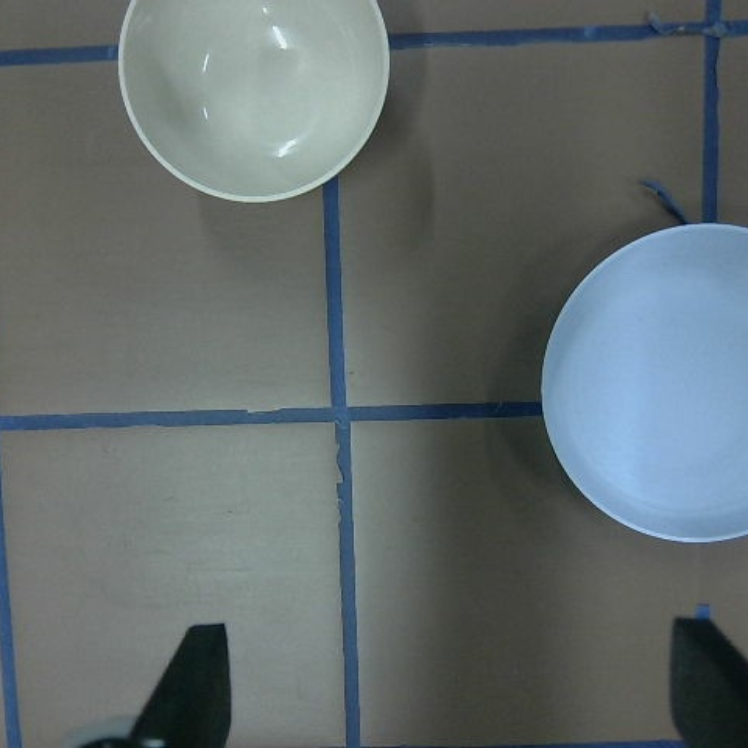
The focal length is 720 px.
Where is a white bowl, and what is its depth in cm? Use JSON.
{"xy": [254, 97], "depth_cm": 46.1}
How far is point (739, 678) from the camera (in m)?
0.120
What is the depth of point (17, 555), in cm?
50.3
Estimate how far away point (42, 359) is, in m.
0.491
